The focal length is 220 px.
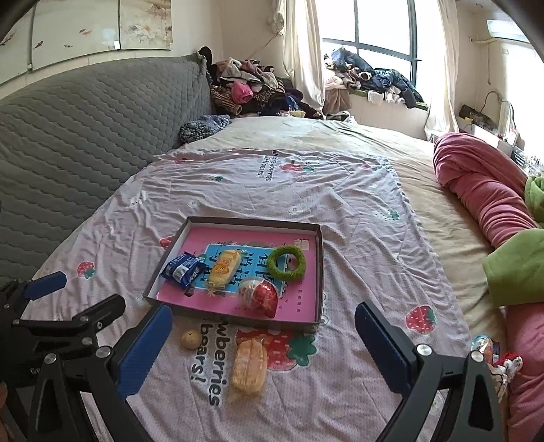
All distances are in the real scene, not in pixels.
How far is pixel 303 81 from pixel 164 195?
208.4cm

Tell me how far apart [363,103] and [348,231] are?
2.471m

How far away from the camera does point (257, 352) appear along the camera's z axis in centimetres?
25.9

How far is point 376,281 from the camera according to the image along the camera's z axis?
374 millimetres

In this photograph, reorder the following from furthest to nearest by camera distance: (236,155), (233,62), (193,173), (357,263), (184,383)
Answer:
(233,62) → (236,155) → (193,173) → (357,263) → (184,383)

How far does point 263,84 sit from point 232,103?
0.376 metres

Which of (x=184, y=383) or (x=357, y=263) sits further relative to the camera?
(x=357, y=263)

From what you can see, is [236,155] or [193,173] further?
[236,155]

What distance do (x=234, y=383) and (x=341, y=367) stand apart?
0.150 m

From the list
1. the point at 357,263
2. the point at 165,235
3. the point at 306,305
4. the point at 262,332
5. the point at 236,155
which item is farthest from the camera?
the point at 236,155

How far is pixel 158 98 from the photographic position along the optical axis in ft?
3.148

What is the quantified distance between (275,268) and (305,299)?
7.5cm

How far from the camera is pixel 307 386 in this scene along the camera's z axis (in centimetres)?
23.4

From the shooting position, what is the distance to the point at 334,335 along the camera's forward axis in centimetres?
29.9

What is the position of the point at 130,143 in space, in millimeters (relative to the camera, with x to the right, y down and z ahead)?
(-635, -368, 812)

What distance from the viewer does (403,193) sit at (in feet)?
2.006

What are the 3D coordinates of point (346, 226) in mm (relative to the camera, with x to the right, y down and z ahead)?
(170, 10, 487)

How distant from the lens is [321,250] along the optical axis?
16.12 inches

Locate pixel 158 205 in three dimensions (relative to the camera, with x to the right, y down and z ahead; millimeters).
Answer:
(-335, -52, 590)

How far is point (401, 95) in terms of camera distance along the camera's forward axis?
6.702 ft

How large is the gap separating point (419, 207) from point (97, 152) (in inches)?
45.48

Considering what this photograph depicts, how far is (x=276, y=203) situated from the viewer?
56.4cm

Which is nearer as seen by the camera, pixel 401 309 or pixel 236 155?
pixel 401 309
